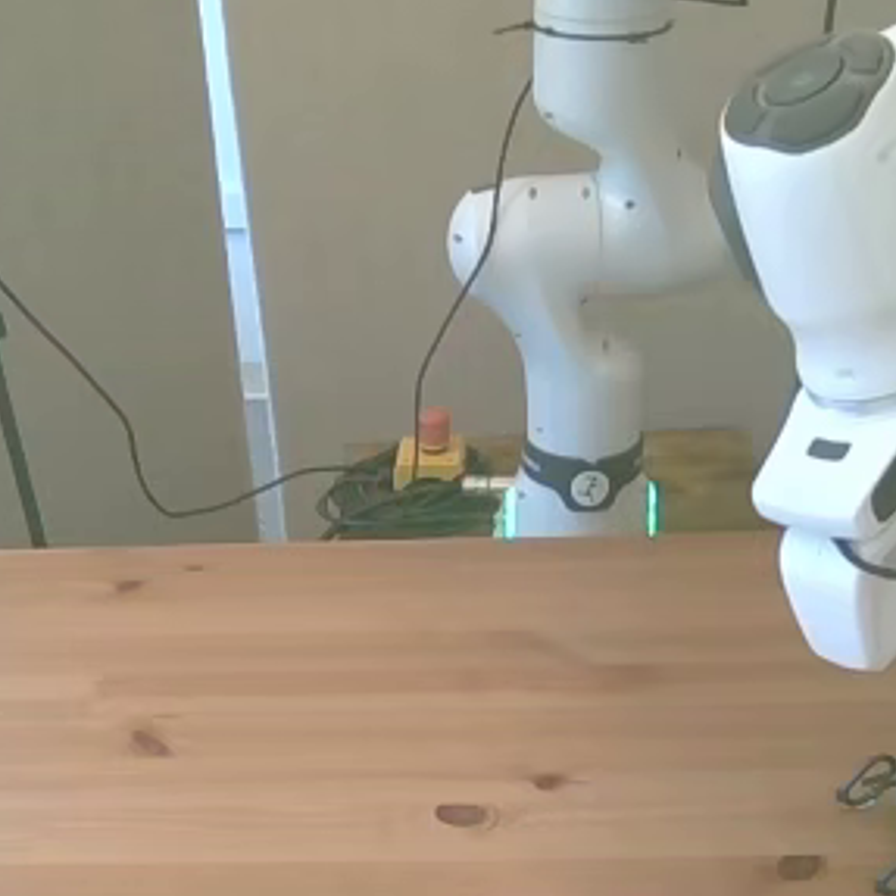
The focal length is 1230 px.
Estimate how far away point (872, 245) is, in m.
0.491
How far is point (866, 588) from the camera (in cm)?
56.3
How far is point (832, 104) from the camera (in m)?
0.474
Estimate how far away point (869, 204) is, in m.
0.482
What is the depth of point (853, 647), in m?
0.575
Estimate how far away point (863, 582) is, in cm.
55.6
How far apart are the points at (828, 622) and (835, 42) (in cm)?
24.9
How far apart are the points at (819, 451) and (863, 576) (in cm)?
6.0
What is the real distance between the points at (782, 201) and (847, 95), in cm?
4.4
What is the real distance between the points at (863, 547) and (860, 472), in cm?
3.4
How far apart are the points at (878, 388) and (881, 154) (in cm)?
10.0
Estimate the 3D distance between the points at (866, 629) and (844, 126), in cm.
22.1
